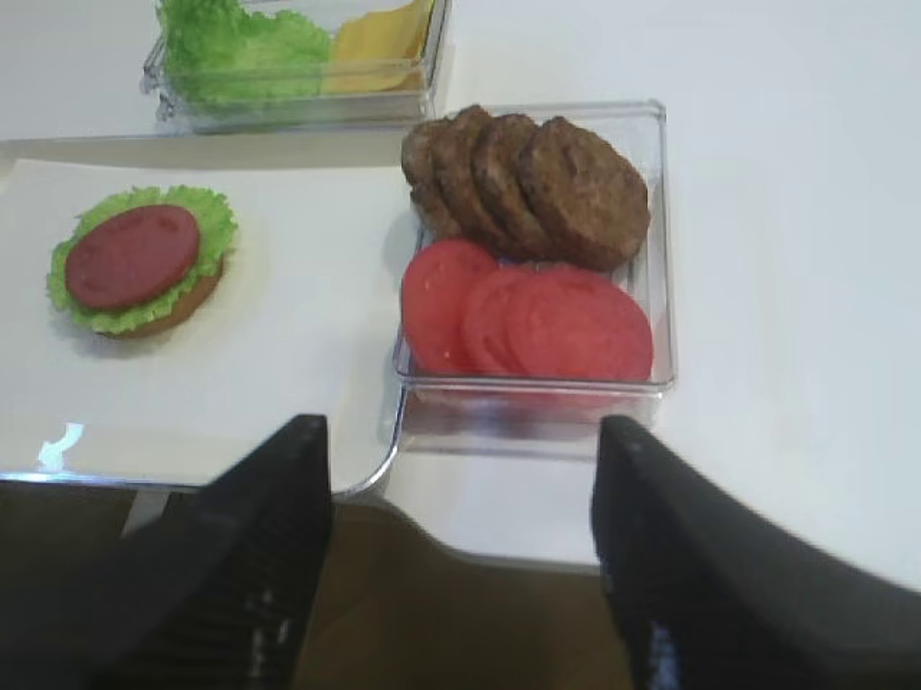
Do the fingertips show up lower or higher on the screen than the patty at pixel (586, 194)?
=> lower
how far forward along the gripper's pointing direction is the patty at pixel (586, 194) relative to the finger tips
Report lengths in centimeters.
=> 28.5
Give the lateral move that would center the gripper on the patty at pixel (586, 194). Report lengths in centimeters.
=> right by 7.0
